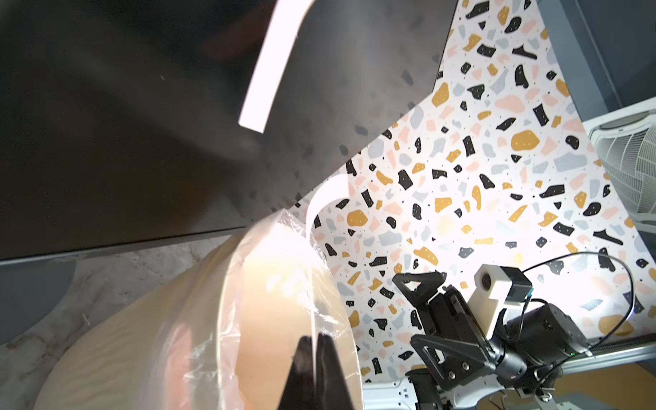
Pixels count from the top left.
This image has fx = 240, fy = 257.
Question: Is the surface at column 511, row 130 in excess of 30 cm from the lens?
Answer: Yes.

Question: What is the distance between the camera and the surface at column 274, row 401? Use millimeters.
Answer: Approximately 338 mm.

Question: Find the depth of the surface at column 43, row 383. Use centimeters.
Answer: Approximately 25.6 cm.

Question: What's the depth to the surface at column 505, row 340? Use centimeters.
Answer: Approximately 34.5 cm.

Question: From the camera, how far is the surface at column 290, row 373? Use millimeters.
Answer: Approximately 72 mm.

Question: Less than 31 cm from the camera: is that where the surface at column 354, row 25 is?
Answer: Yes.

